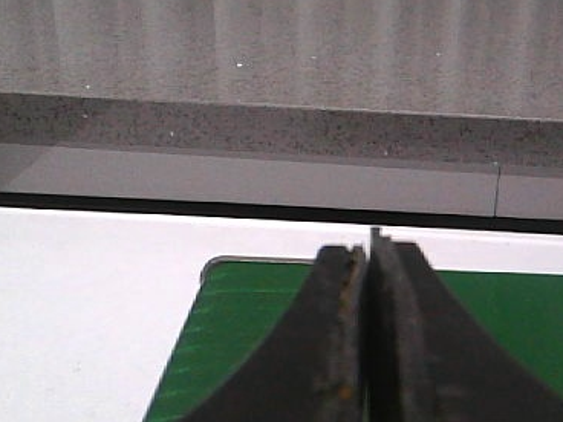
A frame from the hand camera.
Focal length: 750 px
Q: How far is point (98,231) from me, looking through this camera?
A: 60.3 centimetres
Q: From the camera's point of view, is point (383,124) or point (75,369) farther away?
A: point (383,124)
Q: From where this photo was taken, how far away is point (78,142)?
A: 61.4 centimetres
Q: Could you check if point (427,395) is closer to the camera than 16 centimetres?
A: yep
Q: For point (225,367) and point (68,268), which is farther from the camera?
A: point (68,268)
Q: Measure point (383,124) to point (75,369), straight line.
A: 26.9 centimetres
